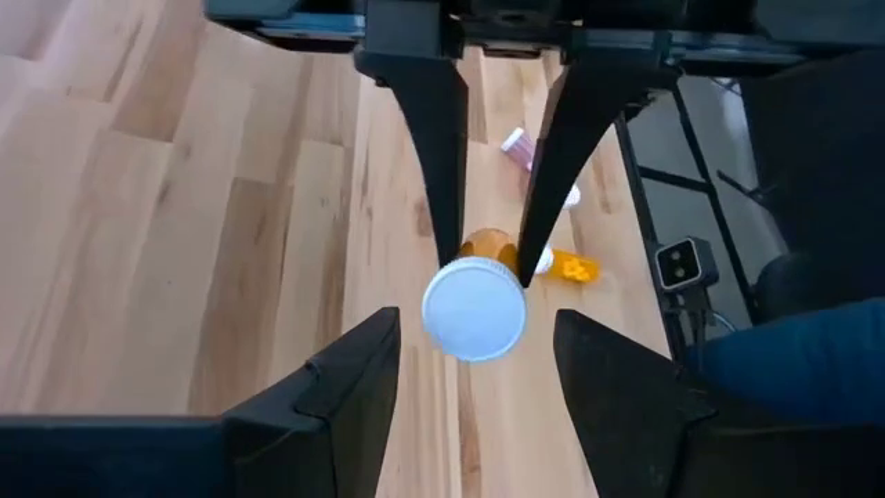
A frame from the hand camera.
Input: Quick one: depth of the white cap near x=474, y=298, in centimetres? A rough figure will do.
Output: Approximately 11 cm.
